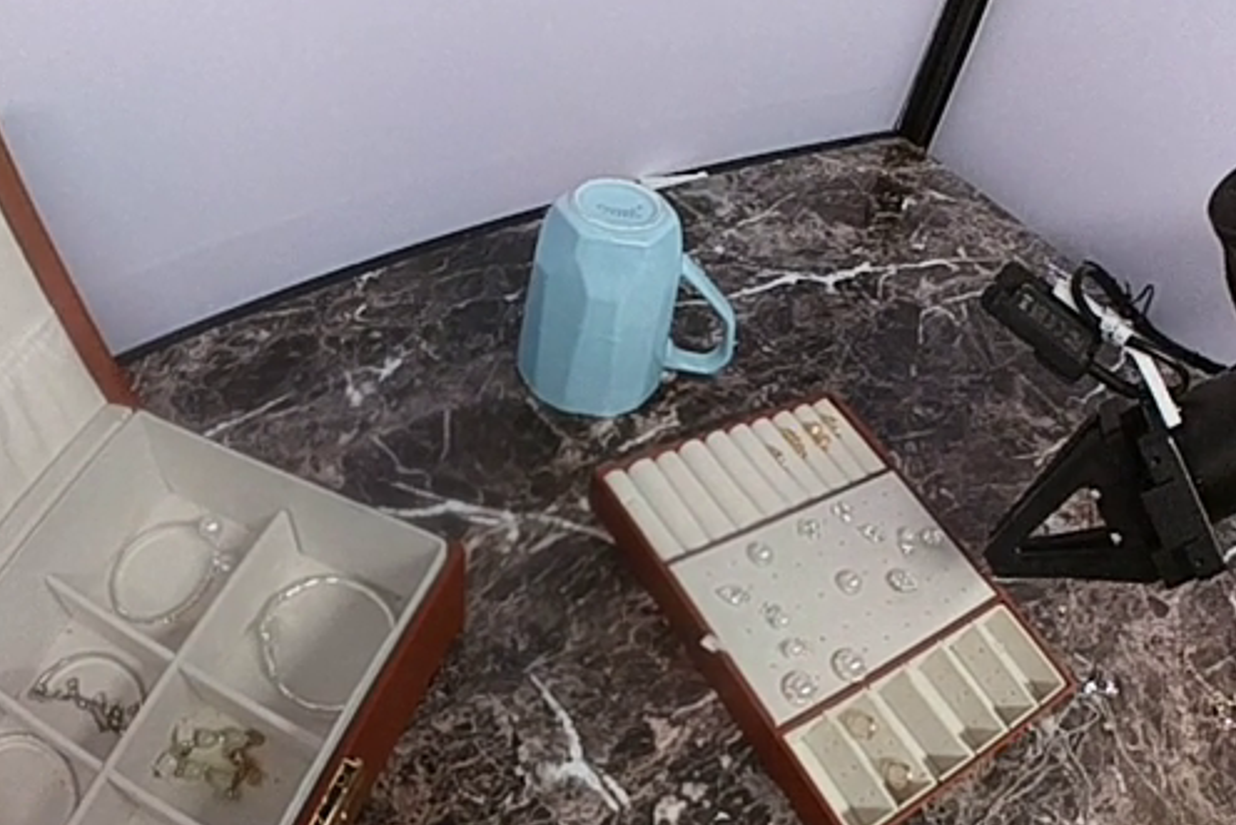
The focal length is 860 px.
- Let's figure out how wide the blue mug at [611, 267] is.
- Approximately 9.9cm
